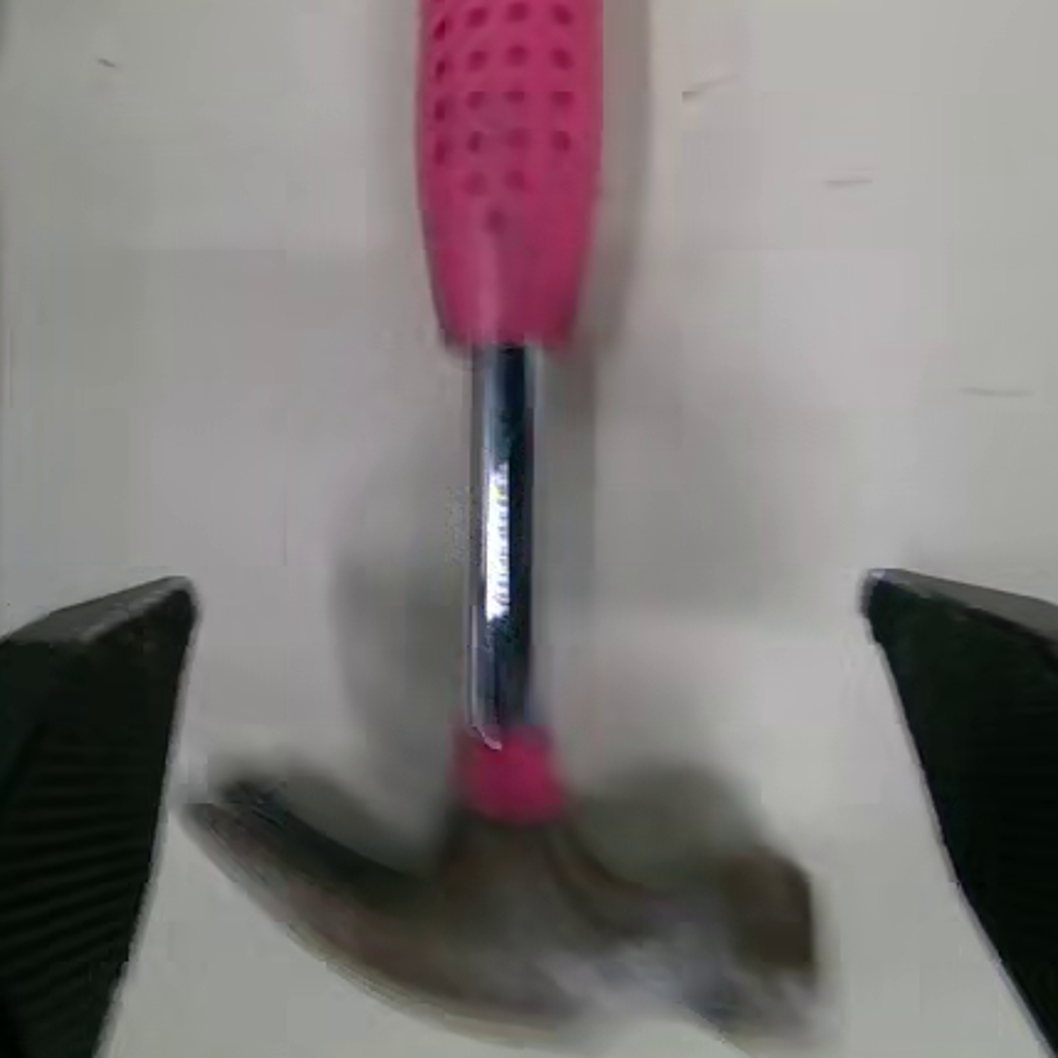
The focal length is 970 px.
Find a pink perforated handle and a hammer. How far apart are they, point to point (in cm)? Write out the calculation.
Pink perforated handle: pixel (512, 1), depth ≈ 10.6 cm
Hammer: pixel (525, 935), depth ≈ 10.2 cm
Gap in the image plane ≈ 10.1 cm
Depth gap = 10.6 - 10.2 = 0.4 cm
Straight-line distance = sqrt(gap in the image plane^2 + depth gap^2) = sqrt(10.1^2 + 0.4^2) = 10.1 cm
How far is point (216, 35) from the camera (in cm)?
11.9
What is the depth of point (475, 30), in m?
0.106
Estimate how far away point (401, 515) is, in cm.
11.8
